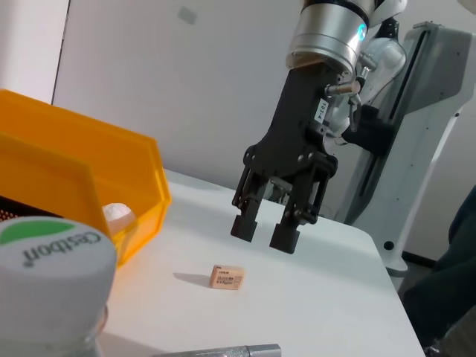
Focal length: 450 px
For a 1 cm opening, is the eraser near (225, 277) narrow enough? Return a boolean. False
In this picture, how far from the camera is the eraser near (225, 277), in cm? 46.0 cm
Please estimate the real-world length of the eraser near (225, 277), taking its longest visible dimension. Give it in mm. 34 mm
